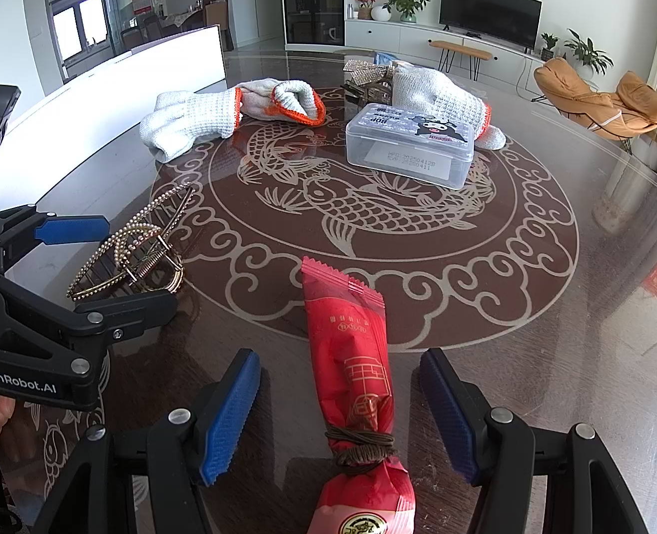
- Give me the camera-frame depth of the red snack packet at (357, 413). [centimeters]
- 8.7 cm.
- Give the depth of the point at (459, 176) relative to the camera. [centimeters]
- 18.9 cm.
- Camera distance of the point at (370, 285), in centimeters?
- 15.0 cm.
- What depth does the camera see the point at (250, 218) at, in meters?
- 0.186 m.
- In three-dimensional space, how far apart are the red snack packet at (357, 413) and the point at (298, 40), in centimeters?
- 380.4 cm.
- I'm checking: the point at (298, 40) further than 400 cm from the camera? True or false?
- False.
